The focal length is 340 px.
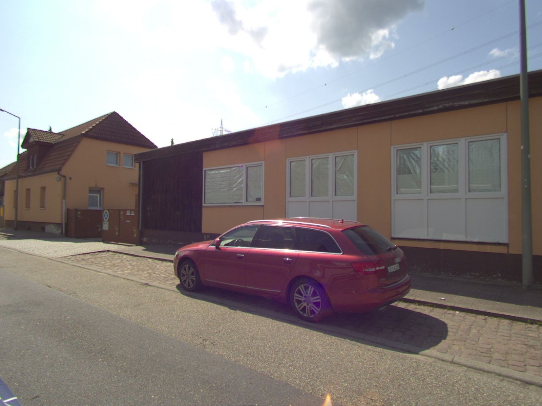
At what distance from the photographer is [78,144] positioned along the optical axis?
68.3 ft

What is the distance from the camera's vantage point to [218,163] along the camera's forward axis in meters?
12.0

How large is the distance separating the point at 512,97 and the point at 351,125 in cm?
334

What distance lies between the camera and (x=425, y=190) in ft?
25.9

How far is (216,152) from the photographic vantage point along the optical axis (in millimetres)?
12029

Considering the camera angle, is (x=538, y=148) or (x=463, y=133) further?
(x=463, y=133)

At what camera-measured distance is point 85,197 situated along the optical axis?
21117 millimetres

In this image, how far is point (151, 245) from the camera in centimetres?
1260

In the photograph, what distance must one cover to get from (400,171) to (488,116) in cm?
199

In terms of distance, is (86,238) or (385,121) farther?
(86,238)

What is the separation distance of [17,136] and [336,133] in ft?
85.2

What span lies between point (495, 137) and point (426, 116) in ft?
4.58

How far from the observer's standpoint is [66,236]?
1813 cm

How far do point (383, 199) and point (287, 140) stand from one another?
10.9 feet

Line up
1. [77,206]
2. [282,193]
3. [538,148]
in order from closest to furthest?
[538,148], [282,193], [77,206]

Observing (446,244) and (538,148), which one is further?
(446,244)

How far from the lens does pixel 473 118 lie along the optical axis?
735 centimetres

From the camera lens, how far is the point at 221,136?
38.3 ft

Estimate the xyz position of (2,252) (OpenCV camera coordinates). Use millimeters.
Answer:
(-9213, 1655, 11088)

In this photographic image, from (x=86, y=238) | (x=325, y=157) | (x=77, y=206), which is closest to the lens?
(x=325, y=157)

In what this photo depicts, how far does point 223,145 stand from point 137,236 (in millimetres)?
6541

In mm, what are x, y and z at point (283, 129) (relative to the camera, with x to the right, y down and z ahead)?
(351, -2142, 10119)

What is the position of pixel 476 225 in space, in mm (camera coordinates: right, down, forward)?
(4252, 462, 7299)
